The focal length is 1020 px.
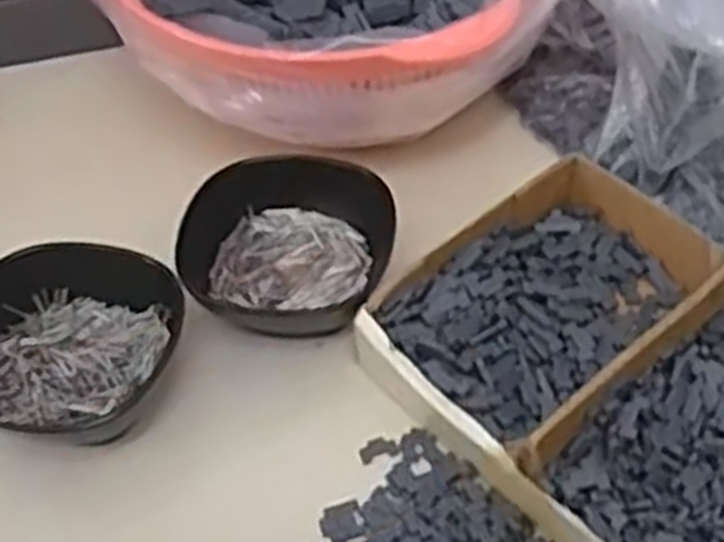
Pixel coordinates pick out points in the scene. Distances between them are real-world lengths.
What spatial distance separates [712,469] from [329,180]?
25.0cm

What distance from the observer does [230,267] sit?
21.55 inches

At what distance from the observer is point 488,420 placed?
0.465m

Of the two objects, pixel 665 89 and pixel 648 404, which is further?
pixel 665 89

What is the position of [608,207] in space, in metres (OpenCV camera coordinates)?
(0.135, -0.035, 0.552)

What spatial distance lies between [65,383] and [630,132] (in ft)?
1.090

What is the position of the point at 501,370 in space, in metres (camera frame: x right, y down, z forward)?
(0.068, 0.049, 0.495)

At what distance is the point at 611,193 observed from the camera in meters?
0.549

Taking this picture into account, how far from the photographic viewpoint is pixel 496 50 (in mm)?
530

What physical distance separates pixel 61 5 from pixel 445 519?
414mm

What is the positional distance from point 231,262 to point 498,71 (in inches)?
7.00

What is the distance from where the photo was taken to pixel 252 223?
0.567 metres

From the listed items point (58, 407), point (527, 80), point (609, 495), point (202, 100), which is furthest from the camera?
point (527, 80)

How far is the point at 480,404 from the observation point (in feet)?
1.545

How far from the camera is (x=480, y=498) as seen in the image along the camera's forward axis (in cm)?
46.4

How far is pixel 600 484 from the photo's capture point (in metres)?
0.431

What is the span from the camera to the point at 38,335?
527 millimetres

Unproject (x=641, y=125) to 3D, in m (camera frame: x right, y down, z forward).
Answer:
(0.159, -0.083, 0.577)

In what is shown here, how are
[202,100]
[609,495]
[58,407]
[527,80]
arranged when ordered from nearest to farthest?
[609,495], [58,407], [202,100], [527,80]

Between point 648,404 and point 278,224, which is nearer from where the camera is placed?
point 648,404

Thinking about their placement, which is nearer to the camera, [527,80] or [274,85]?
[274,85]

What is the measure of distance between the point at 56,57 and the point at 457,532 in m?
0.430

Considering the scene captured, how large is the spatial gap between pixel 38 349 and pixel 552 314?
0.829ft
